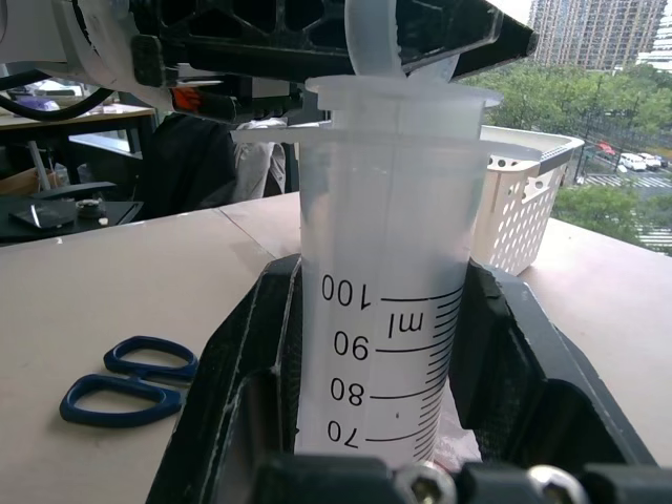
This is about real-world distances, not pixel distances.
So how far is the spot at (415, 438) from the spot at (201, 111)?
12.0 centimeters
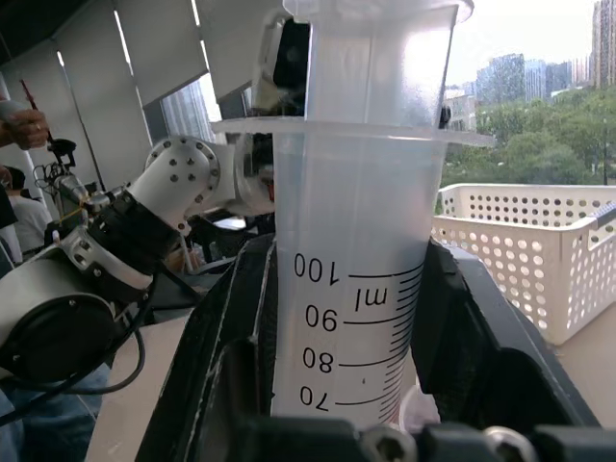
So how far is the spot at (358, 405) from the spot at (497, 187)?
57.1 centimeters
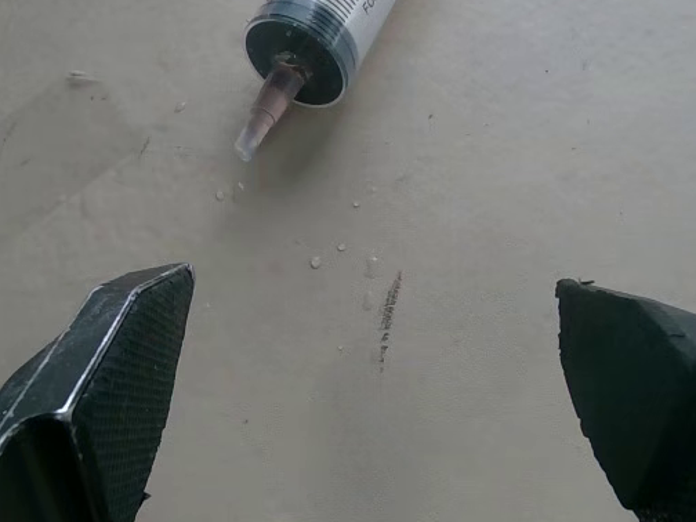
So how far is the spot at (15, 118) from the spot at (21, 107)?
0.5 centimeters
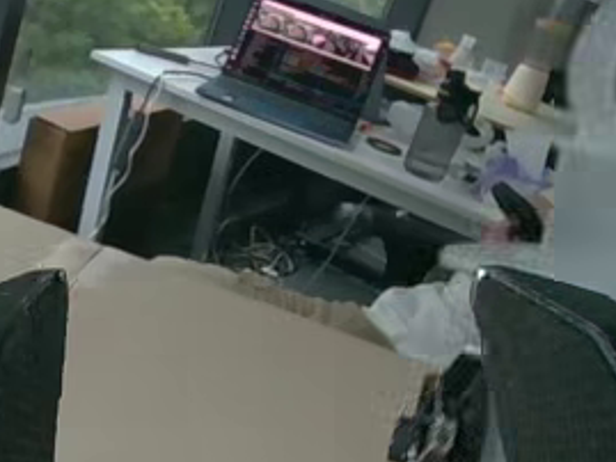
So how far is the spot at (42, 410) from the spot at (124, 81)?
153.3 centimeters
